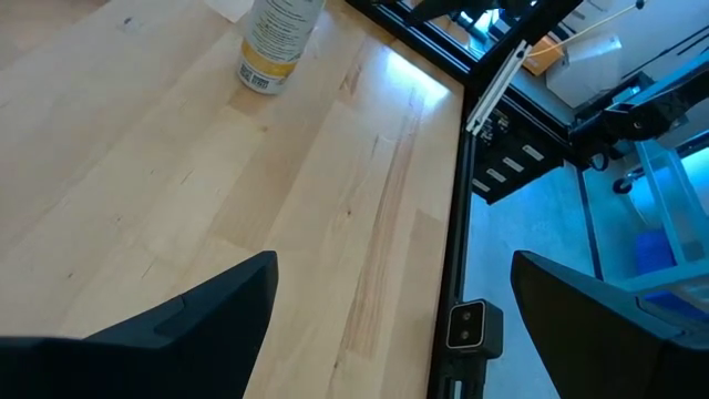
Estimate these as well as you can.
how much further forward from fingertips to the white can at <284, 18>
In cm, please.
25.3 cm.
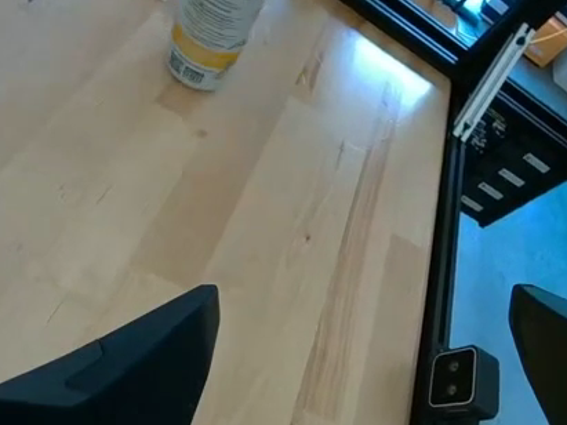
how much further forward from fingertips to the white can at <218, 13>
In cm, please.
25.9 cm.
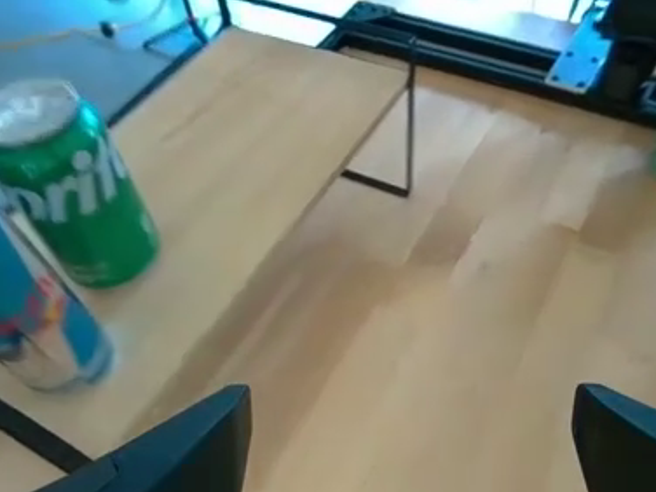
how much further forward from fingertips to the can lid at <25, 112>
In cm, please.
22.2 cm.
